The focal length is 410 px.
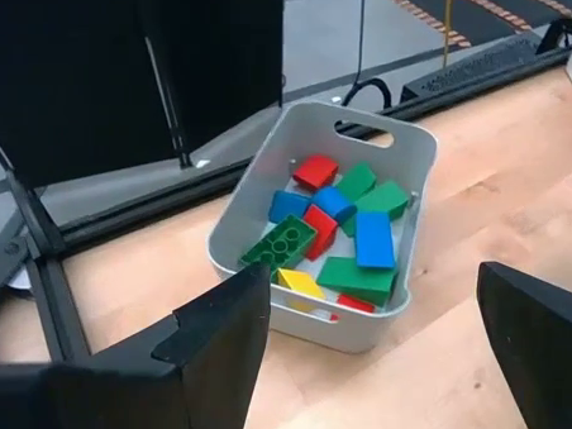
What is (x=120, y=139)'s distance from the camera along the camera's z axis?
5.004 ft

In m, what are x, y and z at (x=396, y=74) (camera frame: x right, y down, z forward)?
(0.595, -0.752, 2.139)

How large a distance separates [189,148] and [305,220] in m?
1.352

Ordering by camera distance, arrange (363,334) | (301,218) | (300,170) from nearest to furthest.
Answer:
(363,334)
(301,218)
(300,170)

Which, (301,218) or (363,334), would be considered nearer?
(363,334)

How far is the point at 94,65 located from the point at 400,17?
197.2 centimetres

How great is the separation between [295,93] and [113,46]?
3.025 ft

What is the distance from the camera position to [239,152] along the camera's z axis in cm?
169.9

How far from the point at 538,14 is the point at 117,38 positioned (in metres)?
2.745

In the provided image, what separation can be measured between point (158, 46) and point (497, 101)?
1.097 metres

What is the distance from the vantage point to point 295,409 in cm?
28.8

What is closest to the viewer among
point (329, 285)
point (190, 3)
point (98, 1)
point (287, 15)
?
point (329, 285)

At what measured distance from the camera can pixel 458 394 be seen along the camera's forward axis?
28.8 centimetres

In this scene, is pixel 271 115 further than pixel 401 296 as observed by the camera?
Yes

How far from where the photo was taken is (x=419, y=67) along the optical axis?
217.7cm

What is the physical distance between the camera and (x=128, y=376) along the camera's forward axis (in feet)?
0.175

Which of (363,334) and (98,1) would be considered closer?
(363,334)

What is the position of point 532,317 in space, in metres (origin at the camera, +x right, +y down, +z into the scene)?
(0.049, 0.020, 0.075)

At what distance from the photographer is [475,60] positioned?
42.96 inches

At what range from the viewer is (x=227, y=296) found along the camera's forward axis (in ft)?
0.282

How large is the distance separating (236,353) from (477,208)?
0.382 metres

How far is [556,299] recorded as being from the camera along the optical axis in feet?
0.243

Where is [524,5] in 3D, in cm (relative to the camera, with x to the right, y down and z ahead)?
(168.3, -148.0, 269.7)
